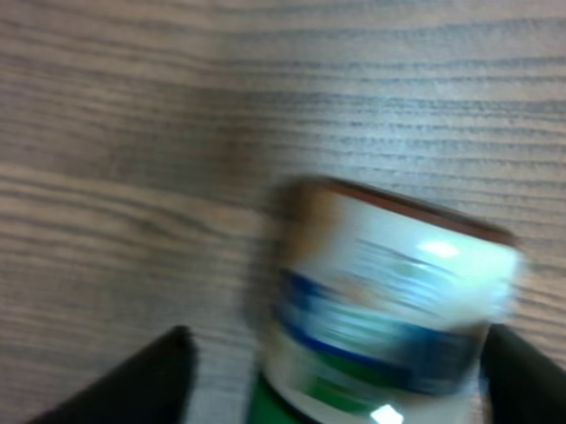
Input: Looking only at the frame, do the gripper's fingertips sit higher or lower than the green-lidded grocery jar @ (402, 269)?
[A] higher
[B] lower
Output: B
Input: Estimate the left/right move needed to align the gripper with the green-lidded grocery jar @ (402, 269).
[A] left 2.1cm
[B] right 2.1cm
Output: B
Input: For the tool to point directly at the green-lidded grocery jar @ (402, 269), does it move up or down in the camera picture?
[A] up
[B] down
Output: A
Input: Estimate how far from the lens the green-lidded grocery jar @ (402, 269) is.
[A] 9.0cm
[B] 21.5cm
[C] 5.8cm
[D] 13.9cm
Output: A
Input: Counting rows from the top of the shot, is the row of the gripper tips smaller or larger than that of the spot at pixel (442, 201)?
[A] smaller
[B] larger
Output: B
